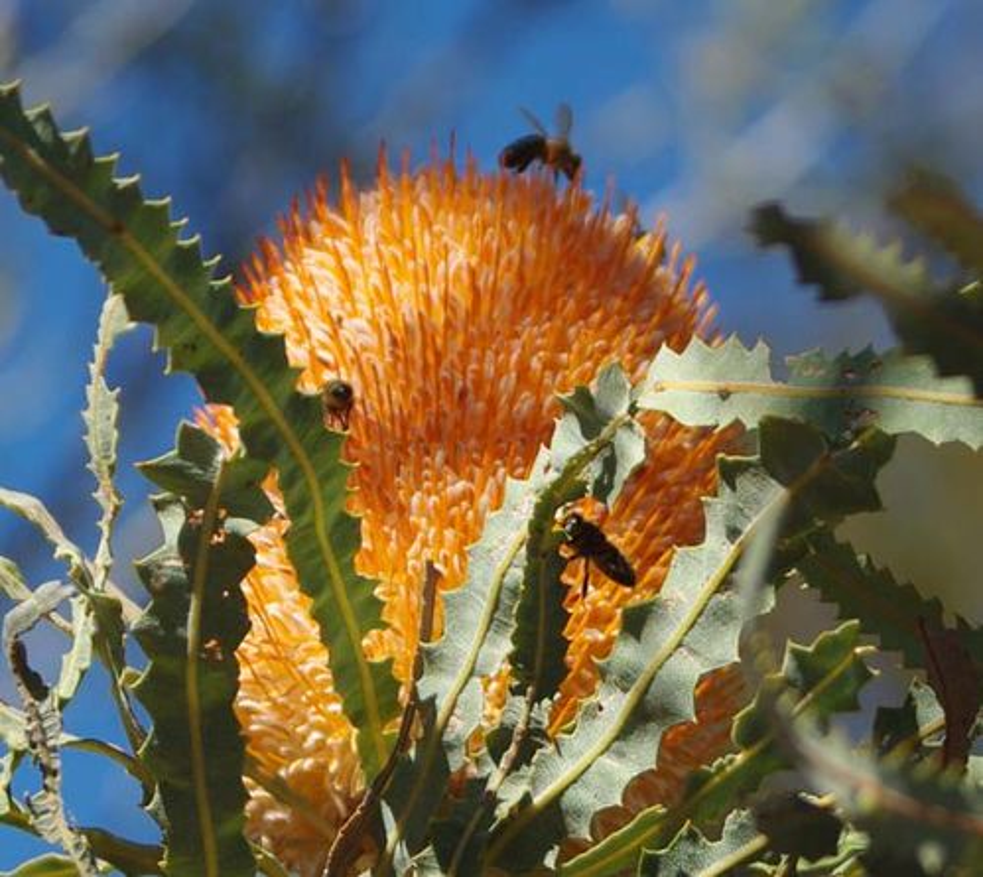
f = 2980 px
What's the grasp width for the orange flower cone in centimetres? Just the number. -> 7.7
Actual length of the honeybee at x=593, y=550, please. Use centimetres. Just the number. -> 1.4
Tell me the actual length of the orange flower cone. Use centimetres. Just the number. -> 11.4
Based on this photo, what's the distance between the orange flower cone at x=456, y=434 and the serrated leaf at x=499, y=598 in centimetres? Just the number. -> 5.9
